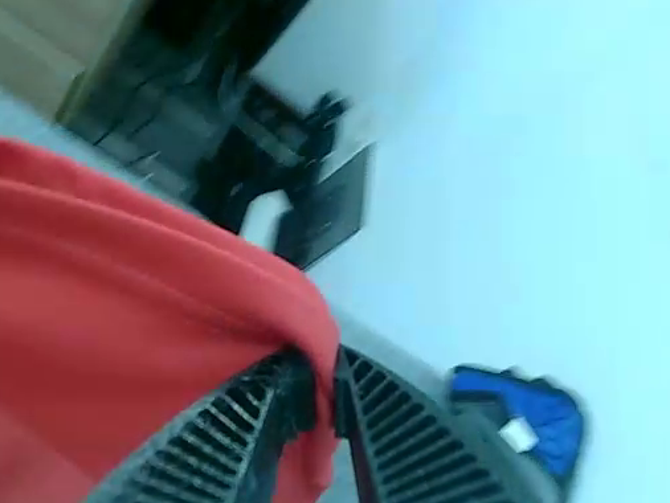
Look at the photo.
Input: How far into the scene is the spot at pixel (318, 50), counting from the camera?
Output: 130.3 cm
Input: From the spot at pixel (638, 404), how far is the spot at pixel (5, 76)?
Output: 114.7 cm
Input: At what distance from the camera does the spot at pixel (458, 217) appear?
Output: 81.0 cm
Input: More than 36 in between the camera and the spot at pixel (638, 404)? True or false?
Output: False
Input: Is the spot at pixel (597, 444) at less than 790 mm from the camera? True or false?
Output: True
